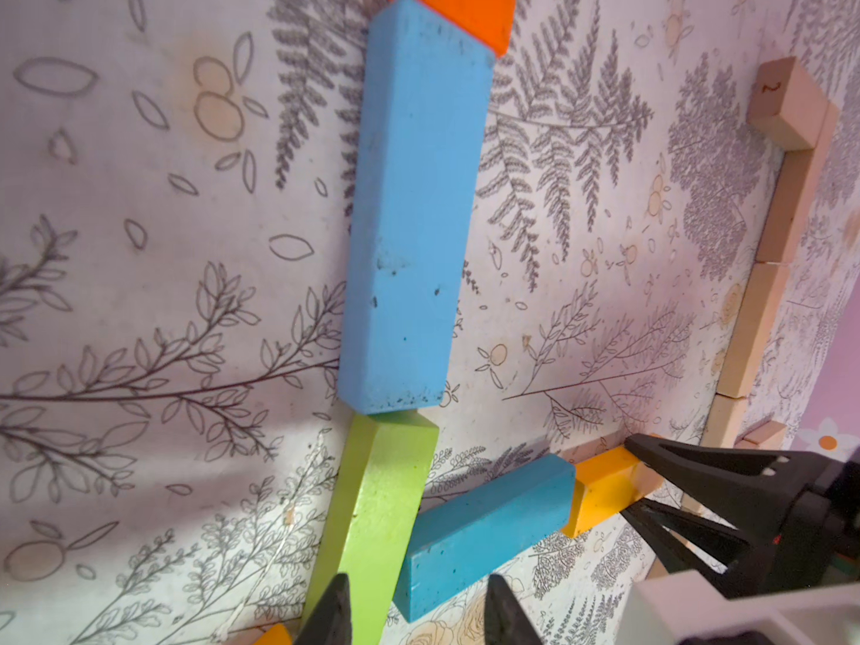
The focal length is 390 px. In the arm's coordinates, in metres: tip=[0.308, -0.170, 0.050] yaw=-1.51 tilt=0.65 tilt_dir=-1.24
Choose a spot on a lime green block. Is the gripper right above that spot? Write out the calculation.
Lime green block: at (379, 524)
Where the gripper would land: (371, 529)
Gap right in the picture ≈ 0.002 m
Gap up in the picture ≈ 0.000 m
Picture right, in the arm's axes = (cos(yaw), sin(yaw)) = (cos(-1.51), sin(-1.51)) = (0.061, -0.998)
Picture up, in the arm's axes = (-sin(yaw), cos(yaw)) = (0.998, 0.061)
Move = gap right · picture right + gap up · picture up = 0.002 · (0.061, -0.998) + 0.000 · (0.998, 0.061) = (0.000, -0.002) m
New position = tip + move = (0.308, -0.170) + (0.000, -0.002) = (0.308, -0.172) m
Length of the move = √(0.000² + (-0.002)²) = 0.002 m
Lined up (within 0.02 m)? 0.002 < 0.02, so yes
